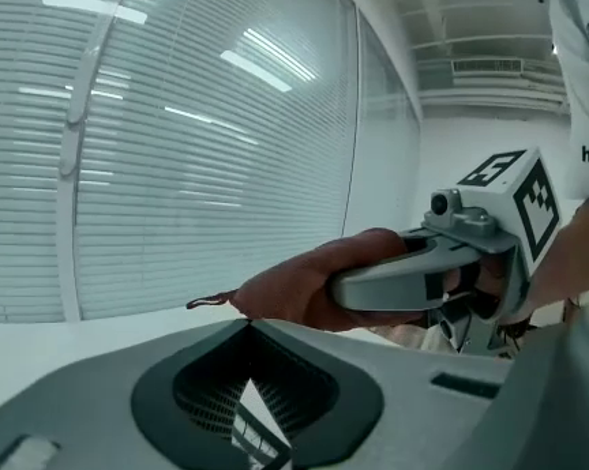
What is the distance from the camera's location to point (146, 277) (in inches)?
16.26

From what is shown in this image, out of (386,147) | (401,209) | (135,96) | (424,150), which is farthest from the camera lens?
(424,150)

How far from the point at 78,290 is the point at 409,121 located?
2781 mm

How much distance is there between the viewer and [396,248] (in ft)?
0.52

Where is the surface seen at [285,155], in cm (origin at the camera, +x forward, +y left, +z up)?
(68.1, 2.5, 27.3)

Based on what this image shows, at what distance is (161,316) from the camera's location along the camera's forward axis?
1.320ft

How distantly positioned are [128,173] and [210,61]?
14.30 inches

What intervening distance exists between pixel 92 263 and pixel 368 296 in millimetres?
502

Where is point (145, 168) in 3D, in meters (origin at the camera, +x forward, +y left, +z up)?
(0.362, 0.323, 0.147)

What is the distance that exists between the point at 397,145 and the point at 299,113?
53.57 inches

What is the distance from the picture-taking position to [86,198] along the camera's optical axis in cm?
27.7

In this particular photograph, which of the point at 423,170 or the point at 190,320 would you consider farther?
the point at 423,170

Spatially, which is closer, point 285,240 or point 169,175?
point 169,175

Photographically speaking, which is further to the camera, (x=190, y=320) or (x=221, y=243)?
(x=221, y=243)

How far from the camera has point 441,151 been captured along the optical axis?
8.401 feet

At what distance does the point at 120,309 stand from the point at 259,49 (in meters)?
0.84

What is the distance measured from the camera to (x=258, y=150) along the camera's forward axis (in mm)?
589

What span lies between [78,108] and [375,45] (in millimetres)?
1737

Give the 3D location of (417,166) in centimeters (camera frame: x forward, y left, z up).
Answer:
(259.1, -169.6, 88.9)

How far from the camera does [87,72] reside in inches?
7.80

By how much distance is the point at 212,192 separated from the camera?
1.662 ft

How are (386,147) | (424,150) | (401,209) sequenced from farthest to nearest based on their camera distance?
1. (424,150)
2. (401,209)
3. (386,147)

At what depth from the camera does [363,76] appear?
999 millimetres
